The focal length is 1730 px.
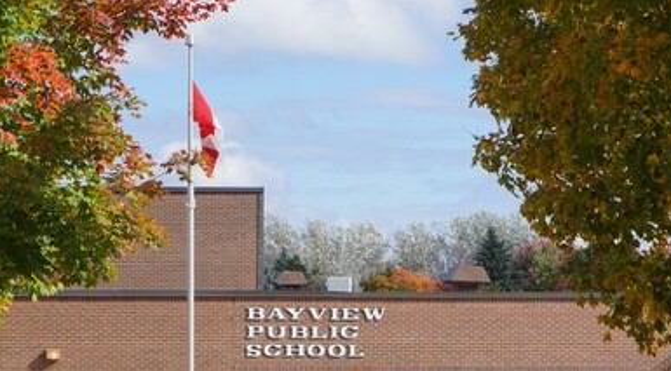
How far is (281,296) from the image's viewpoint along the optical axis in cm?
3979

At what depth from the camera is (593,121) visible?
1286 cm

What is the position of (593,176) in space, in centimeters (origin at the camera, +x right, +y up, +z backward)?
(196, 6, -1329)

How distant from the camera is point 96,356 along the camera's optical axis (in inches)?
1532

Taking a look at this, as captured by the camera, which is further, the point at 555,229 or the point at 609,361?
the point at 609,361

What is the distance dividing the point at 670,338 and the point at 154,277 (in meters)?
37.0

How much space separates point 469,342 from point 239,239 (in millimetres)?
14219

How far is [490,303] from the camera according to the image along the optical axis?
132 ft

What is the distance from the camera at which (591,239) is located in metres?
13.4

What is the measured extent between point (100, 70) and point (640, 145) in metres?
5.78

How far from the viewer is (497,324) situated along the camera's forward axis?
40.2m

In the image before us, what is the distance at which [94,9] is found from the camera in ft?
52.3

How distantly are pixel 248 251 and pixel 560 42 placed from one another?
1576 inches

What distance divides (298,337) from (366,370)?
1.74 meters

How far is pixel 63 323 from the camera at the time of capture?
38.9 metres

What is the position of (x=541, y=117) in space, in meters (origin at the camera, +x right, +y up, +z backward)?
(1.59, 0.52, -13.54)

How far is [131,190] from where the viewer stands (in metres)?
15.5

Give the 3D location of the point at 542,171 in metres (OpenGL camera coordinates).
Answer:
(1.61, 0.11, -13.58)

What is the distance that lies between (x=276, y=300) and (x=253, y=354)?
1350mm

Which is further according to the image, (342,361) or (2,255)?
(342,361)
